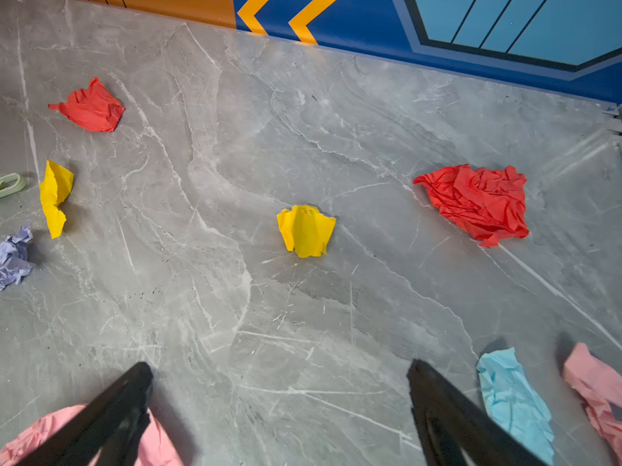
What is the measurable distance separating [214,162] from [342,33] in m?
0.278

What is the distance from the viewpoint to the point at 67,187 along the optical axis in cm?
25.1

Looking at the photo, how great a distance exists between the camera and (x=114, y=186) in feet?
0.862

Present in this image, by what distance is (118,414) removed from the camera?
0.072m

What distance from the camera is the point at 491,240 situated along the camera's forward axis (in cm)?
25.6

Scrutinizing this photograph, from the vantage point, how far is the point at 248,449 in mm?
199

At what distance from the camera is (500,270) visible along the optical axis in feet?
0.917

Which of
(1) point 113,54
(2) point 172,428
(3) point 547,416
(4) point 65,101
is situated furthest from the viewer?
(1) point 113,54

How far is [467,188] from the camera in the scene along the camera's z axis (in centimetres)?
27.4

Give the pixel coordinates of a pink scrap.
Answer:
[46, 432]

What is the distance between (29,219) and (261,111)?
27.7 cm

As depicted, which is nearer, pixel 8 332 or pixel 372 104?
pixel 8 332

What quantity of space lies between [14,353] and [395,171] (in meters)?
0.399

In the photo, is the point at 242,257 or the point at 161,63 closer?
the point at 242,257

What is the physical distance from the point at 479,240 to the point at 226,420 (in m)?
0.264

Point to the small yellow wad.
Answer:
(305, 230)

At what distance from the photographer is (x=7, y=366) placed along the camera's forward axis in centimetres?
19.3

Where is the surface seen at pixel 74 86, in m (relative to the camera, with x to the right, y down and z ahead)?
(-0.316, -0.183, 0.308)

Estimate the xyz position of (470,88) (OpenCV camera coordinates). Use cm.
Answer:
(21.0, -18.2, 37.5)
